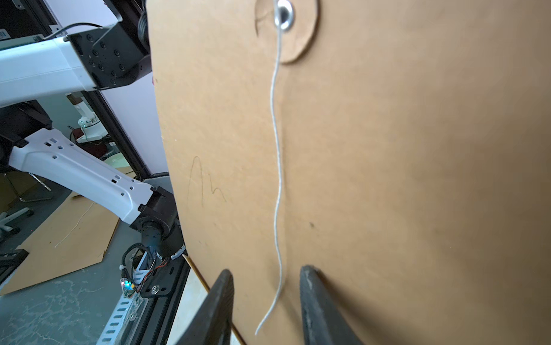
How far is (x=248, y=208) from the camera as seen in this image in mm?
110

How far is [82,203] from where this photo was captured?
67.5 cm

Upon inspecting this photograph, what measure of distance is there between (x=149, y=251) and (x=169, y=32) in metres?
0.425

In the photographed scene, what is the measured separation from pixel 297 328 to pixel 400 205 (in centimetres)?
9.0

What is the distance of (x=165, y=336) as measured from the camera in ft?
1.175

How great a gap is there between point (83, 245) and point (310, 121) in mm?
738

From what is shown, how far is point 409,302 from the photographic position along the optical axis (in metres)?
0.067

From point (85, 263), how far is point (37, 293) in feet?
0.316

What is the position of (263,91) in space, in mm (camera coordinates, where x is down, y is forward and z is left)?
(-29, 75, 5)

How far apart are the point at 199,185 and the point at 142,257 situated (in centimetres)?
43.9

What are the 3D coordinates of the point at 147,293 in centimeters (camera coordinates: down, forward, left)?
(22.6, 40.5, 25.9)

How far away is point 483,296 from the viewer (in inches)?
2.10

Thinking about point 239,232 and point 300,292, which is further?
point 239,232

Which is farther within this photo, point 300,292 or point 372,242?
point 300,292

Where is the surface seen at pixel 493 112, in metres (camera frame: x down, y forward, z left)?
(-0.011, 0.041, -0.042)

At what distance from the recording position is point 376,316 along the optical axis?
7.6cm

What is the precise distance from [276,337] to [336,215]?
10.4 cm

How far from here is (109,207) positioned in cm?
34.4

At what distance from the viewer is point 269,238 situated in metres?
0.104

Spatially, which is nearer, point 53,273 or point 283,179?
point 283,179

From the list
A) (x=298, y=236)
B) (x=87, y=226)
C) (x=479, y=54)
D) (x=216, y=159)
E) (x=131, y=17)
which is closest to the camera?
(x=479, y=54)

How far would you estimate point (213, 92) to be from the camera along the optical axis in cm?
10.0

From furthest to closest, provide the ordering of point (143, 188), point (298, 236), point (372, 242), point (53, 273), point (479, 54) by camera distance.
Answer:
point (53, 273), point (143, 188), point (298, 236), point (372, 242), point (479, 54)
